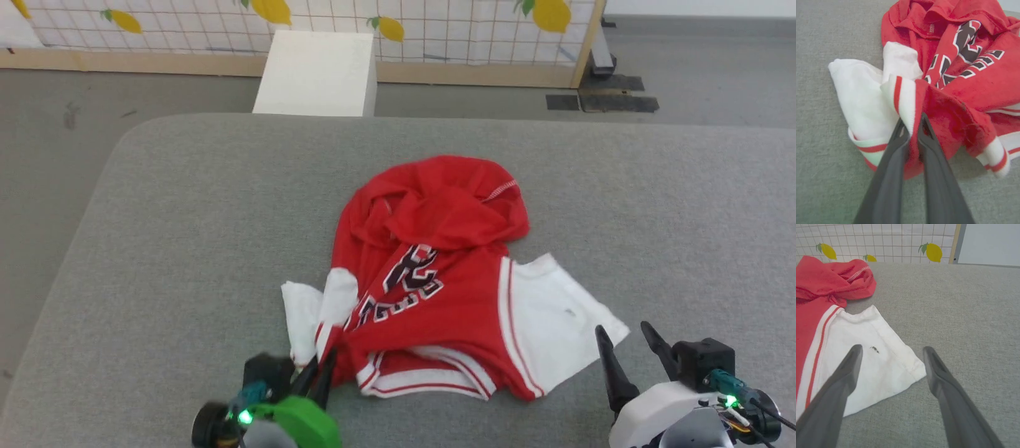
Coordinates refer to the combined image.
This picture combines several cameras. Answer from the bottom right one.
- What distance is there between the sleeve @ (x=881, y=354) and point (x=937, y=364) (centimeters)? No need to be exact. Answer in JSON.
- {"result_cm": 9}
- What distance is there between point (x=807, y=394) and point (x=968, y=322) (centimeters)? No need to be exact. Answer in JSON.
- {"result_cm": 21}
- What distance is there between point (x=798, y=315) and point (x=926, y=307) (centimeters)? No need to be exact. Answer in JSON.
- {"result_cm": 18}
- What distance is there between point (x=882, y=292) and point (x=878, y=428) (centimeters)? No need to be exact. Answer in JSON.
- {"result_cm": 20}
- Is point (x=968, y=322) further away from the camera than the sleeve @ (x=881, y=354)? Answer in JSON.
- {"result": true}
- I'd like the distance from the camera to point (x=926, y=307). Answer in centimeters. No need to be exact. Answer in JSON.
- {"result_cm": 23}
